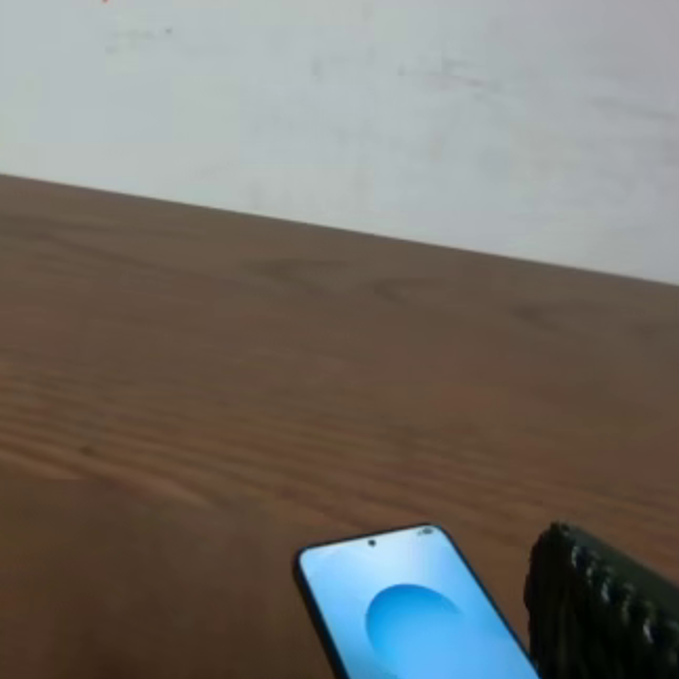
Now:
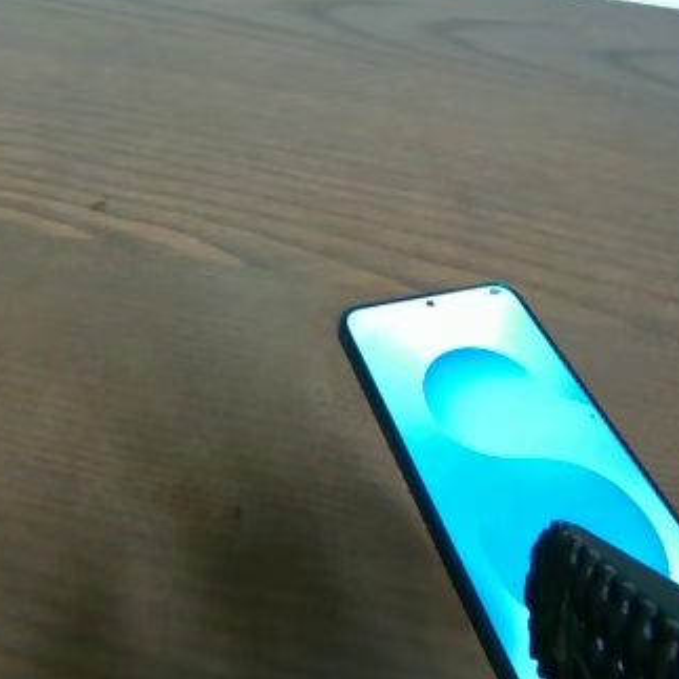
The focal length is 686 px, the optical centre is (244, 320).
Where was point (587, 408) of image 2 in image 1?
[511, 645]
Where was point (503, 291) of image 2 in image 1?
[435, 531]
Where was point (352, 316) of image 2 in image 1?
[304, 555]
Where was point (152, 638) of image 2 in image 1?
out of view
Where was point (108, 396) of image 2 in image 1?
[88, 632]
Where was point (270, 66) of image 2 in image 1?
[238, 320]
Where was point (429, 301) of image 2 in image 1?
[372, 541]
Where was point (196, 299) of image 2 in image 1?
[169, 538]
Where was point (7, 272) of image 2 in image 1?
[4, 512]
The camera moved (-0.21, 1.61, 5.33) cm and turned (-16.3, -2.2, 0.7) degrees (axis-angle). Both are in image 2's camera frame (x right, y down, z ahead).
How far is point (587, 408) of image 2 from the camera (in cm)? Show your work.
Match in image 1: (511, 645)
Lens distortion: small
With the camera's turn undone = (511, 645) rotated by (16.3, 2.2, -0.7) degrees = (520, 429)
Shift in x = 520 − 587 = -67 px
Pixels from centre = 520 − 244 = 276 px
Depth = (focal length × move right − pixels from centre × move ahead) / shift = (686 × (-0.21) − 276 × 5.33) / (-67) = (-144.06 − 1471.08) / (-67) = -1615.14 / (-67) = 24.1 cm
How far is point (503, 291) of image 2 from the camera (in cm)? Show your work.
Match in image 1: (435, 531)
Lens distortion: small
With the camera's turn undone = (435, 531) rotated by (16.3, 2.2, -0.7) degrees = (456, 328)
Shift in x = 456 − 503 = -47 px
Pixels from centre = 456 − 244 = 212 px
Depth = (focal length × move right − pixels from centre × move ahead) / shift = (686 × (-0.21) − 212 × 5.33) / (-47) = (-144.06 − 1129.96) / (-47) = -1274.02 / (-47) = 27.1 cm
